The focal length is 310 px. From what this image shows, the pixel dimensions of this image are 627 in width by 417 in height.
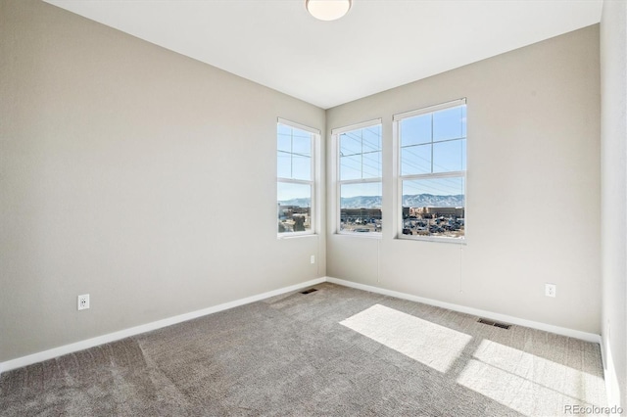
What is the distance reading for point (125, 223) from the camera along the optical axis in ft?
8.89

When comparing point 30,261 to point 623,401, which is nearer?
point 623,401

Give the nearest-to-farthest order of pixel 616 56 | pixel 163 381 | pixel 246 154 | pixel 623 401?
1. pixel 623 401
2. pixel 616 56
3. pixel 163 381
4. pixel 246 154

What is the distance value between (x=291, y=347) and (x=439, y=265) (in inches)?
76.7

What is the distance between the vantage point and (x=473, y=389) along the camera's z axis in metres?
1.94

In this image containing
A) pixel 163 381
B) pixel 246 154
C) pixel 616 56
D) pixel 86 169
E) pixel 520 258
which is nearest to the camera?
pixel 616 56

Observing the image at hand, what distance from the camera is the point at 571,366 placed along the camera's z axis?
2.19 meters

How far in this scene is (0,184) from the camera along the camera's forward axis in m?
2.13

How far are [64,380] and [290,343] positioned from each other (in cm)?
156

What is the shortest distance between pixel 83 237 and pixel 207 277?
3.90 ft

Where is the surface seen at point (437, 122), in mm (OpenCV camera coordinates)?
(1447, -1001, 3600)

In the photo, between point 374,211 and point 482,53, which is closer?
point 482,53

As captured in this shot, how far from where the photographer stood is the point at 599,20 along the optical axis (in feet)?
8.19

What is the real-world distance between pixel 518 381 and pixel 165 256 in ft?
9.87

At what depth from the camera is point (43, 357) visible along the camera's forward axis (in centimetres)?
230

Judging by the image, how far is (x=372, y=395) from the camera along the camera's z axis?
6.19ft

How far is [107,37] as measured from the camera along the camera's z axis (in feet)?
8.56

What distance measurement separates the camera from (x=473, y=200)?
3258mm

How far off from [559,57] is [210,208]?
11.8 ft

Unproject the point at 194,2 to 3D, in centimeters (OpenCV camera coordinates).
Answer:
(-90, -156, 233)

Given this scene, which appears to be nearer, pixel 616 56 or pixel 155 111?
pixel 616 56

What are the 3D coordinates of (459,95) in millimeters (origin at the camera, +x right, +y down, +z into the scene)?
(1587, -1226, 3340)

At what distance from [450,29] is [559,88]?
3.66 feet
